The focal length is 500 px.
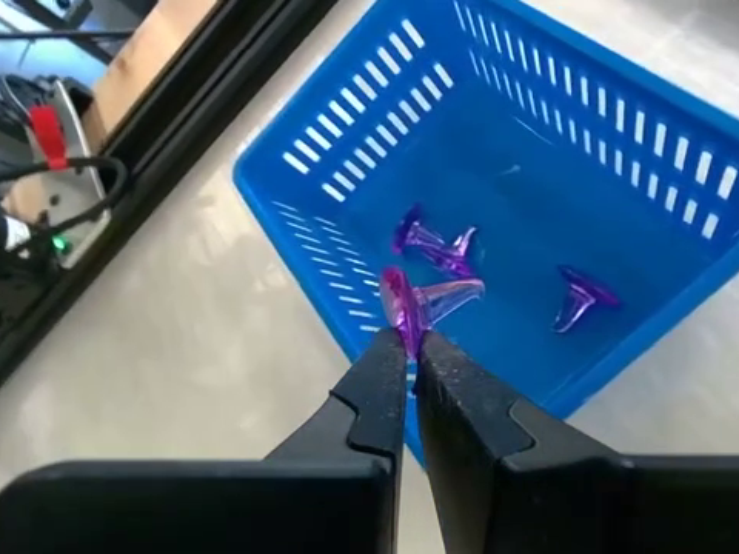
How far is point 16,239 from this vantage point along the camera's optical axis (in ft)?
1.027

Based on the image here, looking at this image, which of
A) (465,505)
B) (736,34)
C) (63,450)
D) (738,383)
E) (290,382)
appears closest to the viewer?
(465,505)

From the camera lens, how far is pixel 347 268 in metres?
0.197

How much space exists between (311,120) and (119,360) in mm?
198

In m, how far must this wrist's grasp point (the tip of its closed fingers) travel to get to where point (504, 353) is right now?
0.084

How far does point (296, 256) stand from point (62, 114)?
12.54 inches

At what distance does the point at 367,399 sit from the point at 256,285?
198 mm

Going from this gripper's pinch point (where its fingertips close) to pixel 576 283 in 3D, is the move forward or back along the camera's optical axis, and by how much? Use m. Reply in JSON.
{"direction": "forward", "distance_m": 0.067}

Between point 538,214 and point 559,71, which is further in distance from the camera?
point 538,214

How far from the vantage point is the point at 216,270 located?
0.281 metres

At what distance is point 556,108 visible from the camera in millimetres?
178

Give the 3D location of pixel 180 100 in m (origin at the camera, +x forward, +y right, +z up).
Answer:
(0.328, -0.124, 0.116)

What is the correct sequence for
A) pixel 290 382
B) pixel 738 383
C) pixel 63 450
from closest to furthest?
pixel 738 383 → pixel 290 382 → pixel 63 450

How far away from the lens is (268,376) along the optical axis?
24.0 cm

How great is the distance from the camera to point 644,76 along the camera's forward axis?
0.129 m

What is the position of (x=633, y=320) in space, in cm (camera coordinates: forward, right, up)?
(16.2, 8.6, -1.4)

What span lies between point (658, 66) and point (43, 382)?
0.393 meters

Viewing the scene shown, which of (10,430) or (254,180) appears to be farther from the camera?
(10,430)

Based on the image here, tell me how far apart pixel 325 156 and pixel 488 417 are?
166 millimetres

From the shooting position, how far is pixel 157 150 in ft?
1.025

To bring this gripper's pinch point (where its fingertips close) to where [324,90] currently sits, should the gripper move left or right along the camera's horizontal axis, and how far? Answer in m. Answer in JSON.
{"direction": "left", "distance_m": 0.029}

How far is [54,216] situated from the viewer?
1.135 ft

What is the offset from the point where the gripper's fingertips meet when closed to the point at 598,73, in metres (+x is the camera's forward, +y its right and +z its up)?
(0.033, 0.055, 0.077)

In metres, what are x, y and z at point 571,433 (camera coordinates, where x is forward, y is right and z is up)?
(0.065, 0.026, -0.020)

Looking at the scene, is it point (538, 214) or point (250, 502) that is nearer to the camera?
point (250, 502)

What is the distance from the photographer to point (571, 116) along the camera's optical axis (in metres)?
0.172

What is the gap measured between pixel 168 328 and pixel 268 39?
176 millimetres
